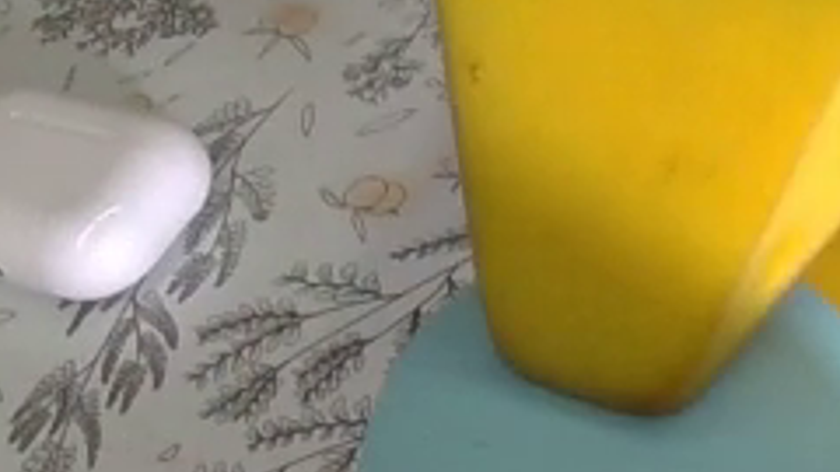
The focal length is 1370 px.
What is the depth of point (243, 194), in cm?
29.2
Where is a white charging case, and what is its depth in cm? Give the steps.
Pixel: (57, 194)
Opposite edges: (29, 288), (87, 101)
Size in pixels = sqrt((87 - 29)**2 + (288 - 101)**2) = 196 px
Physical size ~ 4.1 cm
Depth = focal length * physical size / size in pixels = 1370 * 4.1 / 196 = 28.7 cm
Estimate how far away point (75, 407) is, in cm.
25.5
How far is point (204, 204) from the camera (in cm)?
29.0
